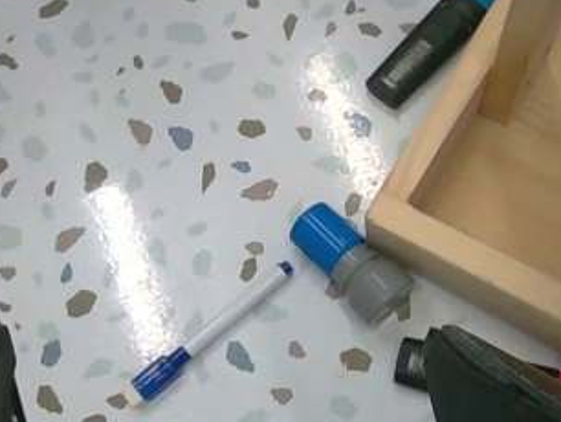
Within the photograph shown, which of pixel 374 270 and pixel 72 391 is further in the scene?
pixel 72 391

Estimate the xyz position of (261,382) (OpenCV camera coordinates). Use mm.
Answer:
(-10, 90, 373)

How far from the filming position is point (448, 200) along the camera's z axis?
0.386 metres

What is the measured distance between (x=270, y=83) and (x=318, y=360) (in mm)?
165

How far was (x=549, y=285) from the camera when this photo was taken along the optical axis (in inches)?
12.59

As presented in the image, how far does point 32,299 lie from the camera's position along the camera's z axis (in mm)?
405

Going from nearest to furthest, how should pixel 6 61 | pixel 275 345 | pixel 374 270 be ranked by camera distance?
1. pixel 374 270
2. pixel 275 345
3. pixel 6 61

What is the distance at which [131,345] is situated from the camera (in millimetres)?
388

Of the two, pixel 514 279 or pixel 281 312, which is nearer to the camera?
pixel 514 279

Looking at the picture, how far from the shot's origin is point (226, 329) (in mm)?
384

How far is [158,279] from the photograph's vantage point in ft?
1.310

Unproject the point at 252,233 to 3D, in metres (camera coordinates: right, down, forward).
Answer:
(-0.016, 0.013, 0.402)

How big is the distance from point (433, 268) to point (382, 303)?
30 mm

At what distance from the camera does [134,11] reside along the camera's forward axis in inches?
18.24

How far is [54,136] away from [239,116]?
117 mm

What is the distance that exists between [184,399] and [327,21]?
0.773 feet

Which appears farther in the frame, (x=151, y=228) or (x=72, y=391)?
(x=151, y=228)

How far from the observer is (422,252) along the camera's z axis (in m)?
0.338

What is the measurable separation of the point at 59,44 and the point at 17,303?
0.171 m

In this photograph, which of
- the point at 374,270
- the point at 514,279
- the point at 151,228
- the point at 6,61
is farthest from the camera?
the point at 6,61

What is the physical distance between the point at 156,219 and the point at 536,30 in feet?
0.714

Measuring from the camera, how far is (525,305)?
32.5 cm

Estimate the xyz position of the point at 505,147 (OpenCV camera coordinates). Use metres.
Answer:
(0.118, -0.033, 0.393)
